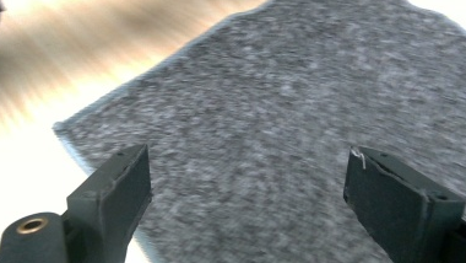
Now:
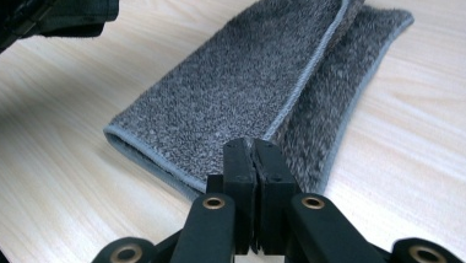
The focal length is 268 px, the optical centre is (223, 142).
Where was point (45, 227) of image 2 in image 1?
out of view
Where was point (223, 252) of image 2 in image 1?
on the gripper
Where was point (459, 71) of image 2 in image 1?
out of view
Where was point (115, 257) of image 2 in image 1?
on the gripper
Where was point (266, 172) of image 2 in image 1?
on the gripper
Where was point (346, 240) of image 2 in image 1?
on the gripper
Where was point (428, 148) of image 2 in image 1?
out of view
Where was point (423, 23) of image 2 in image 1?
out of view
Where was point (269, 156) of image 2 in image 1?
on the gripper
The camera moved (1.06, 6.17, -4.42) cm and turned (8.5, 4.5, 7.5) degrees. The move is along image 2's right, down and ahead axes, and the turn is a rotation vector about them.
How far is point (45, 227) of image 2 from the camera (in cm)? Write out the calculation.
In image 1: out of view, so can't triangulate
Estimated depth ≈ 14.9 cm
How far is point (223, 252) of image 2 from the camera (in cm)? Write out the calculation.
In image 1: it moves with the camera, so can't triangulate
Estimated depth ≈ 5.4 cm
